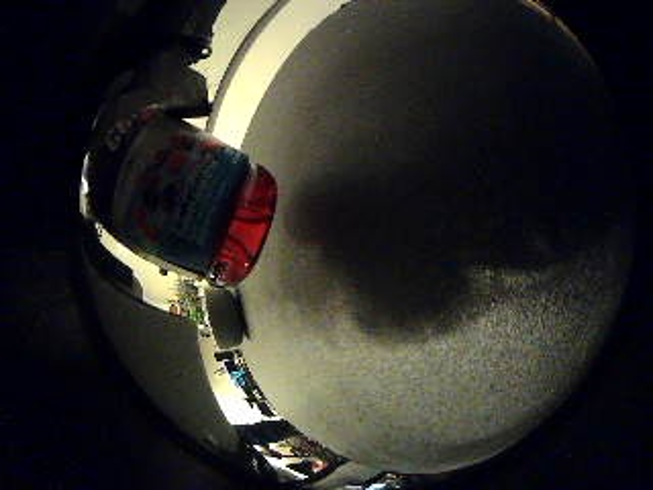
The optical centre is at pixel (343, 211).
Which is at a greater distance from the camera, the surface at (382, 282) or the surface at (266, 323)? the surface at (266, 323)
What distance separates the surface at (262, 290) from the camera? 13.1 centimetres
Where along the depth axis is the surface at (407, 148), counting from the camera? 5.0 centimetres
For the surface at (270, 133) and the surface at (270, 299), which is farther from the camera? the surface at (270, 133)
